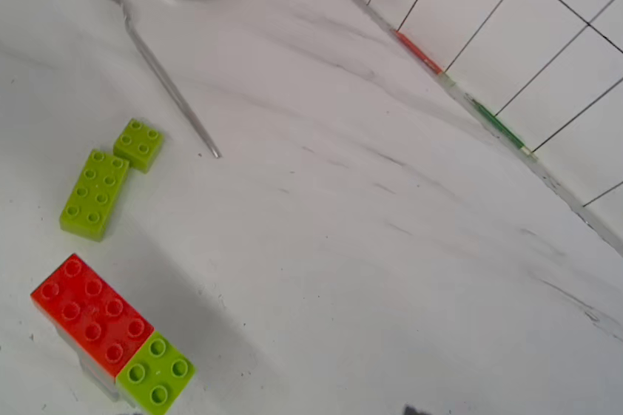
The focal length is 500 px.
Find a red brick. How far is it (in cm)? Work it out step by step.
Position in the image: (89, 311)
Endpoints: (52, 273), (133, 354)
Size in pixels = sqrt((133 - 52)**2 + (354 - 273)**2) = 115 px
True size ~ 6.3 cm
Distance = focal length * true size / size in pixels = 500 * 6.3 / 115 = 27.4 cm
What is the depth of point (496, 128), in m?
0.590
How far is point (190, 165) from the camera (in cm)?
44.6
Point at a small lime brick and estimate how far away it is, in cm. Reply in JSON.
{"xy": [157, 368], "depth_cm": 27.1}
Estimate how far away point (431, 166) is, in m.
0.515
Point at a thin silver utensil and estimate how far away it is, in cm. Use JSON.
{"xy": [166, 82], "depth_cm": 47.9}
